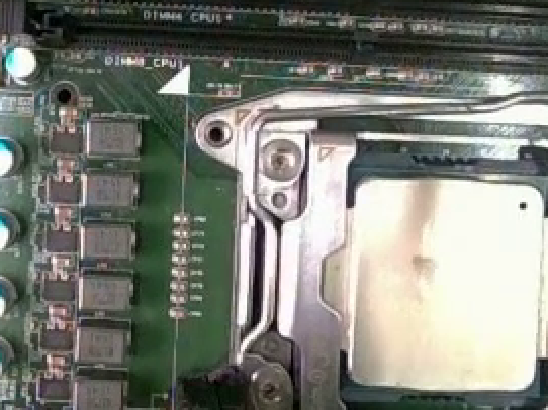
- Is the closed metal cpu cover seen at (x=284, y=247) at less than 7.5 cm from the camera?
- No.
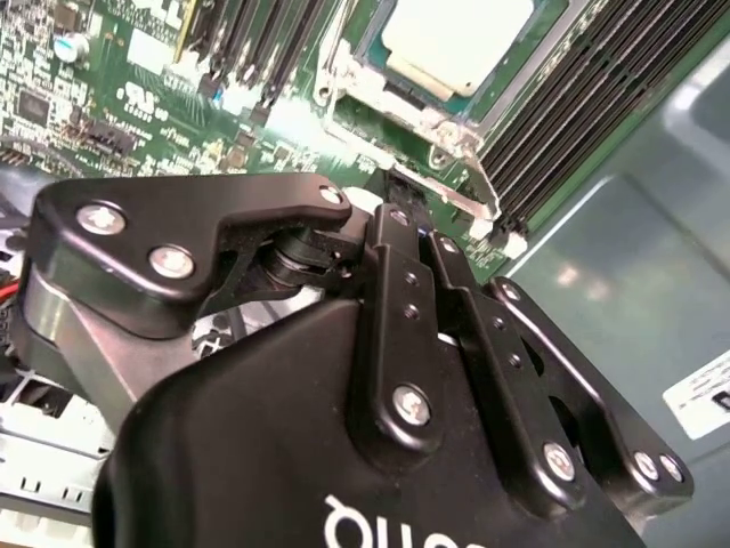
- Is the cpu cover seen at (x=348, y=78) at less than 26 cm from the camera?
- Yes.
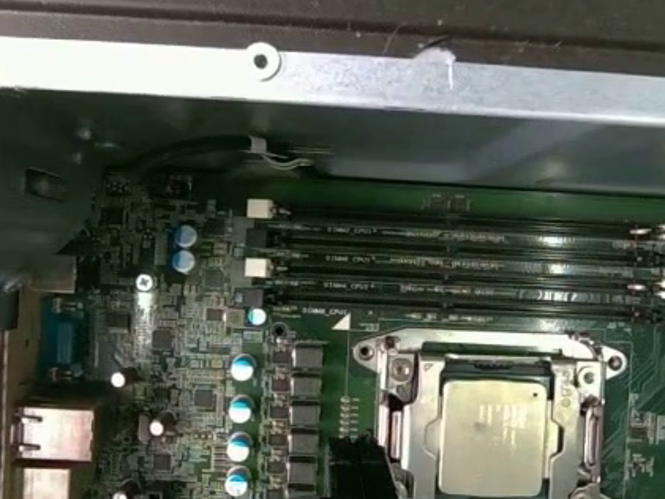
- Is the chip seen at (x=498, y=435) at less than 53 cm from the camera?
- Yes.
